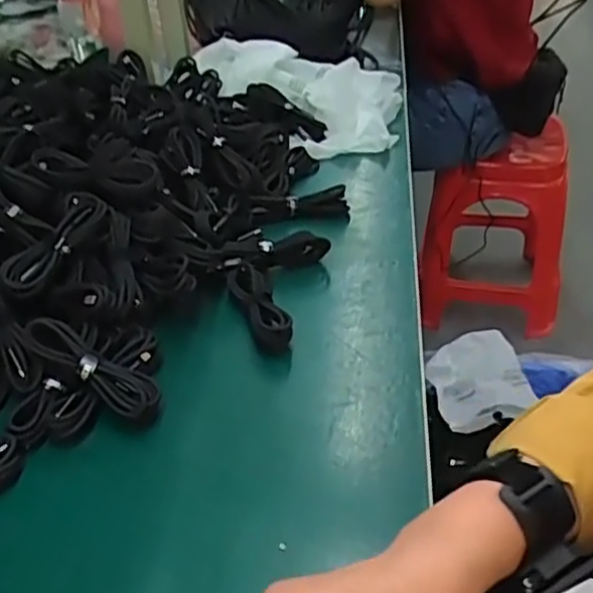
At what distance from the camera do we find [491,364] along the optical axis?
1170 millimetres

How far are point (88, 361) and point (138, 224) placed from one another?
0.154m

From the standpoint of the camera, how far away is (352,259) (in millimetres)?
659

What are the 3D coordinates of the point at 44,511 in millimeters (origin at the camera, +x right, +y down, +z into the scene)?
(-178, 153, 478)

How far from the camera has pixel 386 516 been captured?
456 millimetres

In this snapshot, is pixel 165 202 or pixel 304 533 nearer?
pixel 304 533

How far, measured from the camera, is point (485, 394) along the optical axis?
45.01 inches

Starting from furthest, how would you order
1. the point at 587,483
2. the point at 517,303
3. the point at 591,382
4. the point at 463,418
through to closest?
the point at 517,303 → the point at 463,418 → the point at 591,382 → the point at 587,483

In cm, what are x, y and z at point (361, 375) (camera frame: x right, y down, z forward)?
(5.2, 6.2, 53.7)

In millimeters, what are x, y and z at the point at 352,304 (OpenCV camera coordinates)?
(50, 7, 601)

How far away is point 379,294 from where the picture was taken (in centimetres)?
61.0

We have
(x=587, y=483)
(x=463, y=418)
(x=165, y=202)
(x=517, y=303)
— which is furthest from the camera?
(x=517, y=303)

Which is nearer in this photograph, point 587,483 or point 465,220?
point 587,483

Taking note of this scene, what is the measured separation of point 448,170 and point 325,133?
2.334 feet

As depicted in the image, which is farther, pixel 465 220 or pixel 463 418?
pixel 465 220

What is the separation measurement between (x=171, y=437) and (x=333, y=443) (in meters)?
0.123

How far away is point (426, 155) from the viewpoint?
1402 millimetres

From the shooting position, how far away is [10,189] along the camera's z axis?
575 millimetres

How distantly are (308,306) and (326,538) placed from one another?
8.37 inches

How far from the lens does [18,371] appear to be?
0.517m

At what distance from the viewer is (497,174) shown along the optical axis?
56.24 inches

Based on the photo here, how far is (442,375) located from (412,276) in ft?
1.858

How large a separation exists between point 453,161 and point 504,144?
0.346 feet
